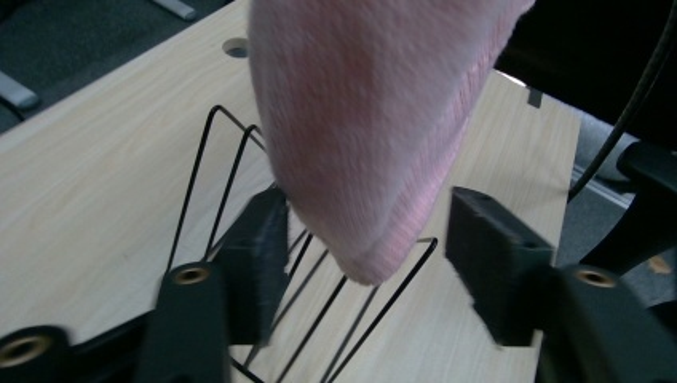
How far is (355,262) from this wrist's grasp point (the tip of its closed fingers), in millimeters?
27

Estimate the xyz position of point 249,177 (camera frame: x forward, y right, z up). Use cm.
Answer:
(40.4, -10.4, 1.6)

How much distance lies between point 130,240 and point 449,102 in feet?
1.143

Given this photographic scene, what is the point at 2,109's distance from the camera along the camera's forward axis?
123.4cm

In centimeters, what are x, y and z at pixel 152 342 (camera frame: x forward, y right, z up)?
(5.2, -2.8, -2.3)

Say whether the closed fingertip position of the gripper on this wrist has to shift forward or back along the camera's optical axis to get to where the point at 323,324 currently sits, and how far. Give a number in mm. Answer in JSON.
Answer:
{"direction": "forward", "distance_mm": 217}

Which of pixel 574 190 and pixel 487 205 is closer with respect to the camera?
pixel 487 205

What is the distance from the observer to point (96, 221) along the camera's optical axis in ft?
1.137

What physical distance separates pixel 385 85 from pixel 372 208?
4.2cm

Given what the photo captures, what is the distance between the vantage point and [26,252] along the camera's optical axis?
0.320m

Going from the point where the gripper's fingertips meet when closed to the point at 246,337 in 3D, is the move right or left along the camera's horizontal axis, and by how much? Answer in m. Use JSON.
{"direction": "left", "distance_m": 0.030}

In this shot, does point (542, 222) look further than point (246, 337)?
Yes

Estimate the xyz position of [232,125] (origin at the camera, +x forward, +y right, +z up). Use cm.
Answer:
(44.1, -13.6, 8.5)

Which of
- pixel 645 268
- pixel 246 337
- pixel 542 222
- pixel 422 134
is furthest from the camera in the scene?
pixel 645 268

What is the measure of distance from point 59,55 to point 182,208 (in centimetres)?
152.4

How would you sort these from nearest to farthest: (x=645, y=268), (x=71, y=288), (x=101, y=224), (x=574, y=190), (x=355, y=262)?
(x=355, y=262), (x=71, y=288), (x=101, y=224), (x=574, y=190), (x=645, y=268)

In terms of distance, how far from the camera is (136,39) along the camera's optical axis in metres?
1.520

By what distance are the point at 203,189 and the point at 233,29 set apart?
0.299 m

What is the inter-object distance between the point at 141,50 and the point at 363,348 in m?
1.650

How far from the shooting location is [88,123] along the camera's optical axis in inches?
16.00

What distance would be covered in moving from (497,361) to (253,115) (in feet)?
1.302

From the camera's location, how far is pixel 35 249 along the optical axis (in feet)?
1.059

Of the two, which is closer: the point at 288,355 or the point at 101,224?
the point at 288,355

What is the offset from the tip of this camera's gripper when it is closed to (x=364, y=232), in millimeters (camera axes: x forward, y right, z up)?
(8, 0, -7)

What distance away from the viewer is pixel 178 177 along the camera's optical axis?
388 millimetres

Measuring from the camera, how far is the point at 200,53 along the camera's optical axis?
50.2cm

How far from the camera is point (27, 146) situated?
37.8 centimetres
